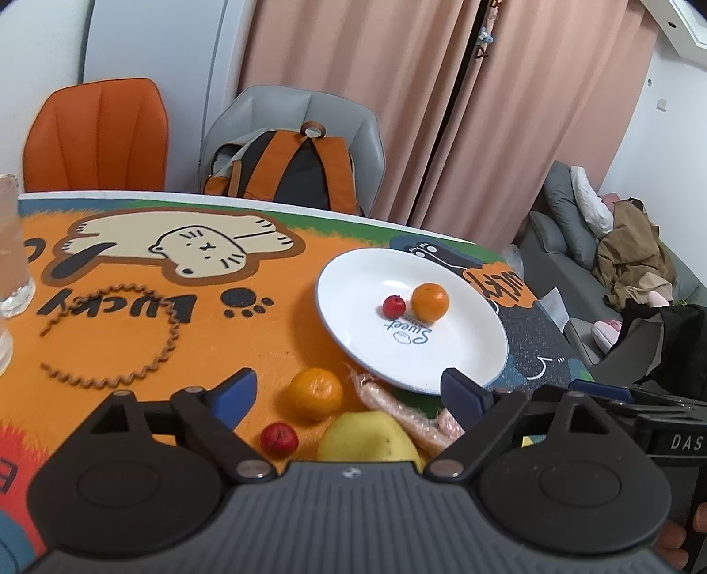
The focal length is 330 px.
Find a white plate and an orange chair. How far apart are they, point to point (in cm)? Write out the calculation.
White plate: pixel (442, 353), depth ≈ 32.7 cm
Orange chair: pixel (97, 133), depth ≈ 67.5 cm
Offset in the image plane ≈ 100.6 cm
Depth offset = 67.5 − 32.7 = 34.8 cm
Straight-line distance = √(offset in the image plane² + depth offset²) = √(100.6² + 34.8²) = 106.4 cm
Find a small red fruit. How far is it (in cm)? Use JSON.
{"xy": [393, 306], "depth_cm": 34.2}
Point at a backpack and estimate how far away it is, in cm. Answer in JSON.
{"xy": [287, 170], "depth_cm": 70.2}
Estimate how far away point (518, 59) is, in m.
1.210
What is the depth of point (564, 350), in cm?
40.3
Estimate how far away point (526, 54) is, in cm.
118.8
